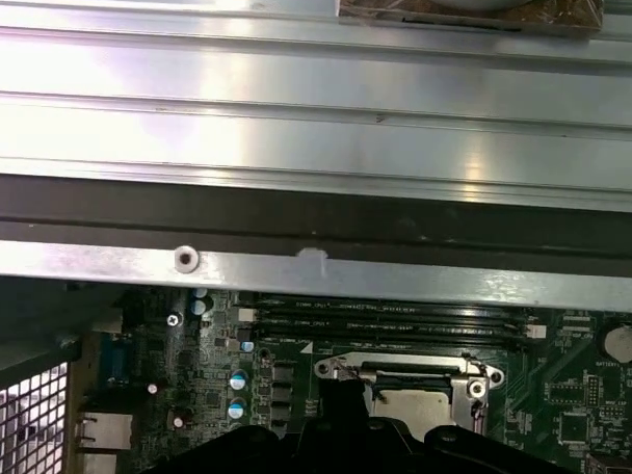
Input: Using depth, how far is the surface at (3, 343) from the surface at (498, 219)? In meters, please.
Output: 0.131
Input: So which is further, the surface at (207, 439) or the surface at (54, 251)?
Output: surface at (207, 439)
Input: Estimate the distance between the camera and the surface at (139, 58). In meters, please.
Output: 0.250
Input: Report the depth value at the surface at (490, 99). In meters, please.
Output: 0.256
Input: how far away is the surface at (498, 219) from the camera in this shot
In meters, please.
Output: 0.074
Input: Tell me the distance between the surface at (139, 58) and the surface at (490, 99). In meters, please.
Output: 0.217
